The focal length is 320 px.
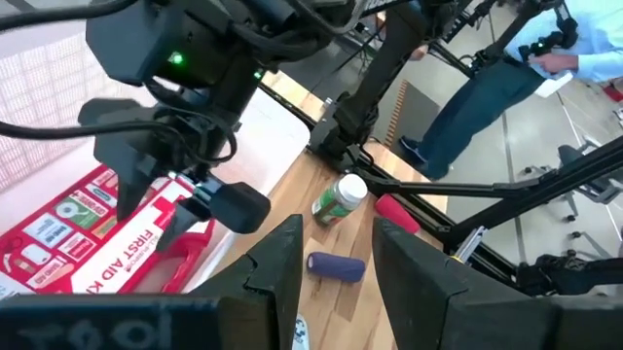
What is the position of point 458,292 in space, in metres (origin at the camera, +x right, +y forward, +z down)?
(0.028, 0.060, 0.022)

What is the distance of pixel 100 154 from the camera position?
0.765ft

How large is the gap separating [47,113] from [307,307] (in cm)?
46.1

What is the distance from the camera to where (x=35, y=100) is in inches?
14.49

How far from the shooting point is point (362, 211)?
0.710 m

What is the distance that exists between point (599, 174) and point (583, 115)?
16.704ft

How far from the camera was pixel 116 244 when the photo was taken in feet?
1.196

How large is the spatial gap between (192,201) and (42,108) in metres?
0.266

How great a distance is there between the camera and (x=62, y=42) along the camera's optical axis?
13.76 inches

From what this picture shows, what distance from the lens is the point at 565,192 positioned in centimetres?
57.3

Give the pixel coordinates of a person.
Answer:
(505,67)

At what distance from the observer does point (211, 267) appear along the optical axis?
0.903 ft

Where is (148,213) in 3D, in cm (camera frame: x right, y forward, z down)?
(-21.1, 40.1, 4.6)

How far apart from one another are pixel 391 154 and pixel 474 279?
838 mm

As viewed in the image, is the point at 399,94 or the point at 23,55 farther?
the point at 399,94

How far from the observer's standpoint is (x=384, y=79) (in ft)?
1.734

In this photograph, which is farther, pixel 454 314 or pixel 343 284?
pixel 343 284

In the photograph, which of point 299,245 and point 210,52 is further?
point 210,52
